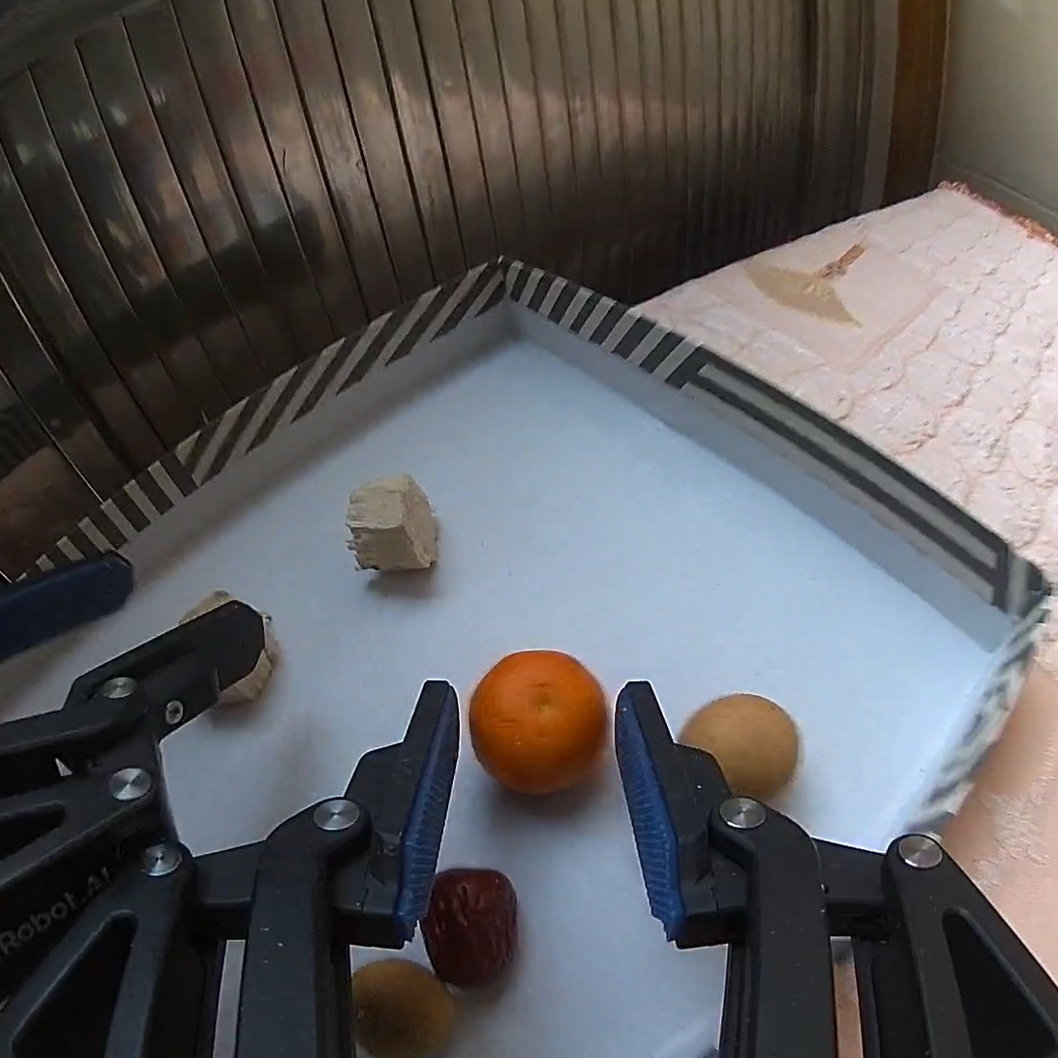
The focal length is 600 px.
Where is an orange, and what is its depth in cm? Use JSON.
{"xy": [540, 711], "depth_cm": 12.0}
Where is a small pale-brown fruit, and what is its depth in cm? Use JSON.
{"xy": [750, 734], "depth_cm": 11.1}
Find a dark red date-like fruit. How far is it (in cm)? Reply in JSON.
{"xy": [470, 921], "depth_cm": 10.2}
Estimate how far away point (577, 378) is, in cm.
21.9
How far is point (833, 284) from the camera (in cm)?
25.5
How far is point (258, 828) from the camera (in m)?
0.133
